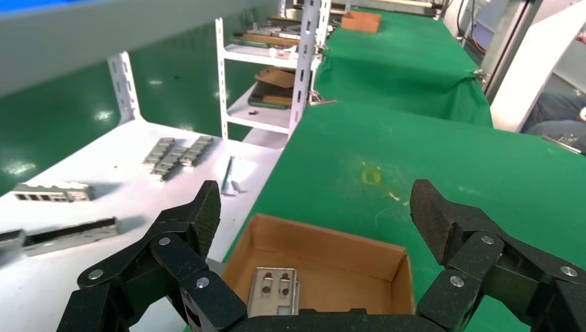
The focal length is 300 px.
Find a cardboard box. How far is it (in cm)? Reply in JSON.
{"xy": [352, 268], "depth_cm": 36.2}
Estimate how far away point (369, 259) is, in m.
0.35
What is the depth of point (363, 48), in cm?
123.9
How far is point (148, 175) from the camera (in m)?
0.64
